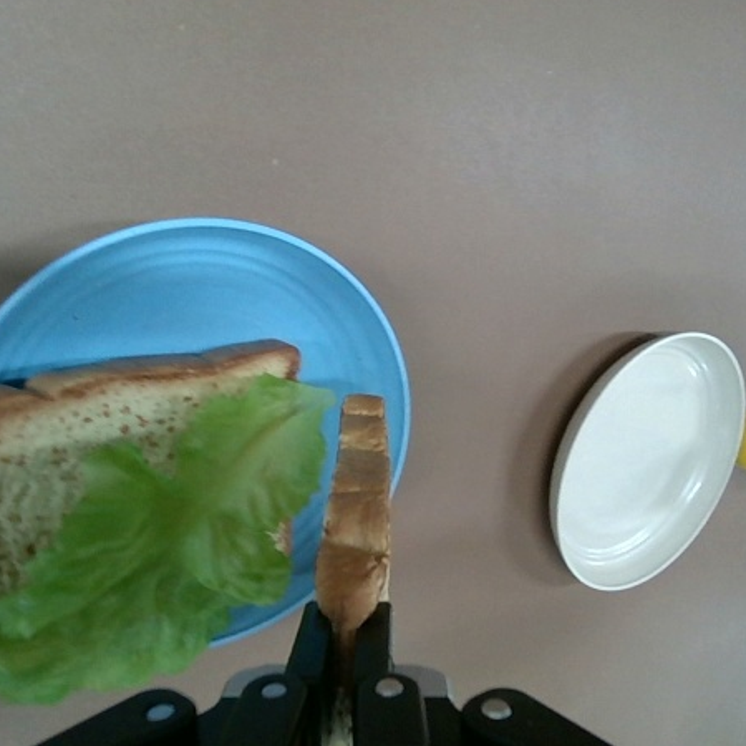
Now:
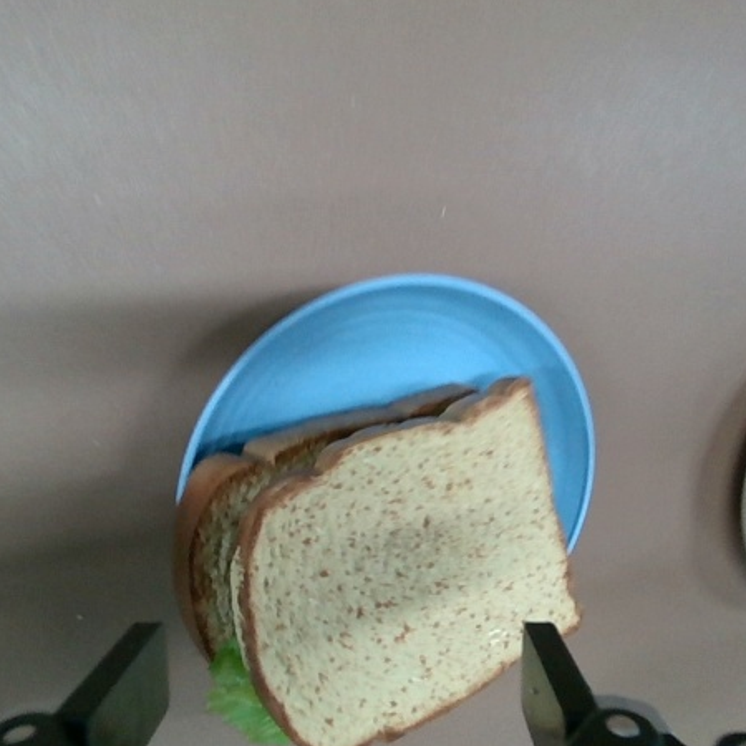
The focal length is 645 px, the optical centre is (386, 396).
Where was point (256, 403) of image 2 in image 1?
[47, 338]
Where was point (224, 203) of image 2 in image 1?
[23, 111]
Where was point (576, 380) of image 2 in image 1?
[395, 349]
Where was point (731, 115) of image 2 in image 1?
[568, 114]
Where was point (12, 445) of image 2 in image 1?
out of view
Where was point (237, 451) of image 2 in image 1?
[18, 385]
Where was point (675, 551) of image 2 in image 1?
[486, 525]
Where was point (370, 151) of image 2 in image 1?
[198, 84]
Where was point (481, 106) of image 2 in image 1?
[322, 59]
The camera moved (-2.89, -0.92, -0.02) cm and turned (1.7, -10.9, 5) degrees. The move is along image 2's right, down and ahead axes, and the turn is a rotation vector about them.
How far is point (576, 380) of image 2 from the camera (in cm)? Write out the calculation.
Match in image 1: (395, 349)
Lens distortion: small
Corrected for the turn = (395, 349) rotated by (-1.7, 10.9, -5) degrees = (516, 361)
Parallax in x = 516 − 576 = -60 px
Pixels from centre = 516 − 386 = 130 px
Depth = (focal length × move right − pixels from centre × move ahead) ÷ parallax = (645 × (-2.89) − 130 × (-0.02)) ÷ (-60) = (-1864.05 − (-2.6)) ÷ (-60) = -1861.45 ÷ (-60) = 31.0 cm
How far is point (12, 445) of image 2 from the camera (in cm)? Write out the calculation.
Match in image 1: out of view, so can't triangulate
Depth ≈ 24.6 cm
